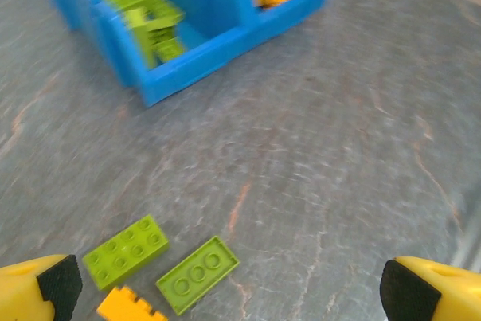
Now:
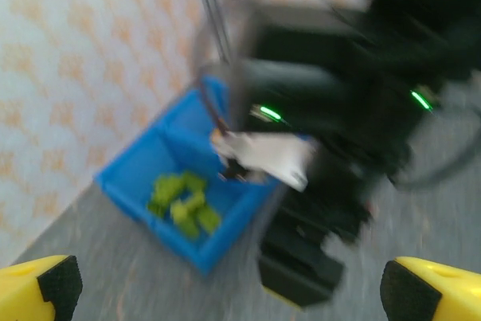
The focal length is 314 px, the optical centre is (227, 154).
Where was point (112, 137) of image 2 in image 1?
out of view
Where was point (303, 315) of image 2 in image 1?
[262, 184]
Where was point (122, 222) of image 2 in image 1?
[51, 28]
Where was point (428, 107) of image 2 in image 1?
moved
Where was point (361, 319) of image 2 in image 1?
[329, 205]
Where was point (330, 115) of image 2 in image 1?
out of view
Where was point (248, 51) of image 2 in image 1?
moved
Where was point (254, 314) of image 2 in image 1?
[200, 169]
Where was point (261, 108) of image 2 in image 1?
out of view
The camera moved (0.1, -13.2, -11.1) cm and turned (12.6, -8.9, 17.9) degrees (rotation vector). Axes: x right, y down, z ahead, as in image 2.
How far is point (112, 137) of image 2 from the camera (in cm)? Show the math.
Match in image 1: out of view, so can't triangulate
Depth by eye ≈ 72.6 cm
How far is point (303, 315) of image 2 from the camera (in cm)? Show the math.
Match in image 1: (262, 184)
Lens distortion: small
With the camera's turn undone = (262, 184) rotated by (-12.6, 8.9, -17.9) degrees = (334, 236)
Disparity in y = 236 - 315 = -79 px
Pixels from centre = 236 - 154 = 82 px
Depth = (focal length · move down - pixels from centre · move ahead) / disparity = (314 · (-13.2) - 82 · (-11.1)) / (-79) = (-4144.8 - (-910.2)) / (-79) = -3234.6 / (-79) = 40.9 cm
